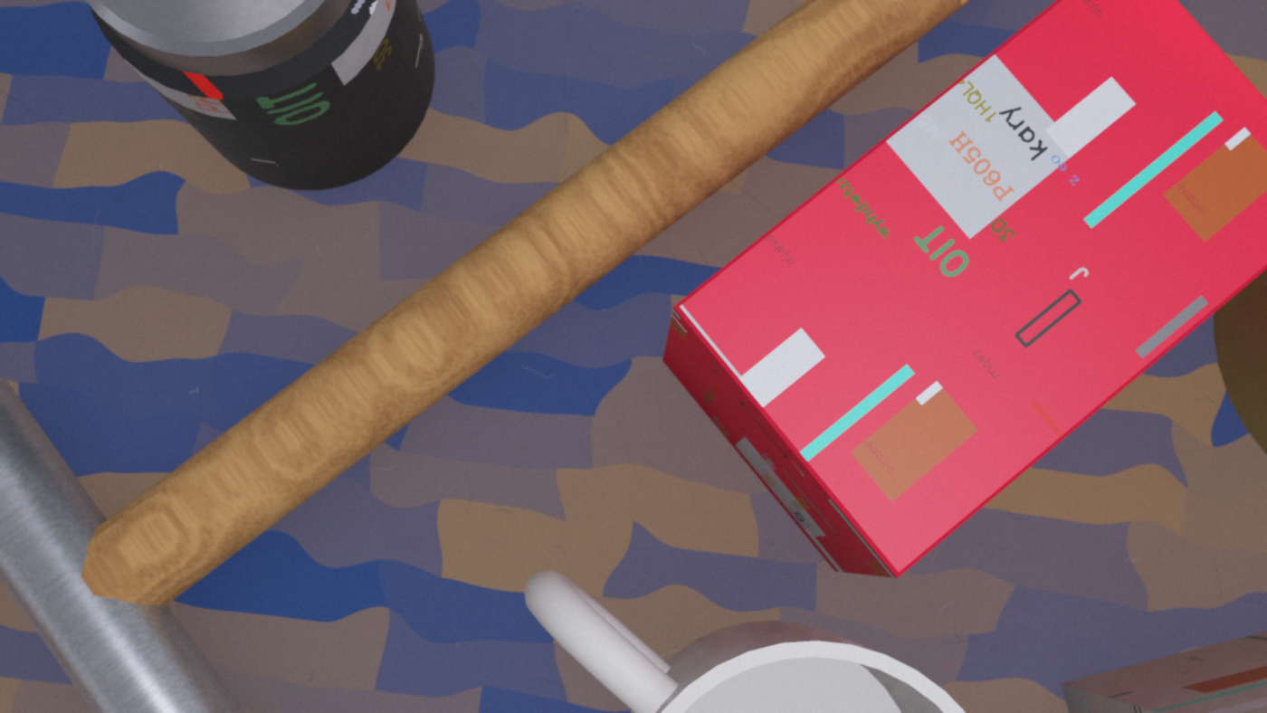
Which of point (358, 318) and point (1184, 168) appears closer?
point (1184, 168)

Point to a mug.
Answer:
(728, 660)

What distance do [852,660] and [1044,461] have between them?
0.108 meters

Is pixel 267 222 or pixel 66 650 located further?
pixel 267 222

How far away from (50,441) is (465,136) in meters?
0.127

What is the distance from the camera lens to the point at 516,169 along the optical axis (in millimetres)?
360

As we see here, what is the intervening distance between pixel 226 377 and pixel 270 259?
0.032m

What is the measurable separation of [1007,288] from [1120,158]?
0.035 m

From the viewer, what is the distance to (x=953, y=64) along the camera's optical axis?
365mm

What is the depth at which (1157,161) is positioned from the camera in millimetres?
278

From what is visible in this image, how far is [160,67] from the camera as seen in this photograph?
28.0 centimetres

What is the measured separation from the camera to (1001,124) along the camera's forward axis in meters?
0.279

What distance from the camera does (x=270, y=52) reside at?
26.9 cm

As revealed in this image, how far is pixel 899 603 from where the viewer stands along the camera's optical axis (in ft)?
1.136

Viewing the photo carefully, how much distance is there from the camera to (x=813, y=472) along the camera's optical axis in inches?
10.63

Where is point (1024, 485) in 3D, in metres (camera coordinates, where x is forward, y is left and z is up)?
(0.350, -0.098, -0.032)

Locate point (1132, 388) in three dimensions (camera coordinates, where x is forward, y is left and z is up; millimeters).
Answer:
(354, -126, -8)

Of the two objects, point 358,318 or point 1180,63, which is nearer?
point 1180,63
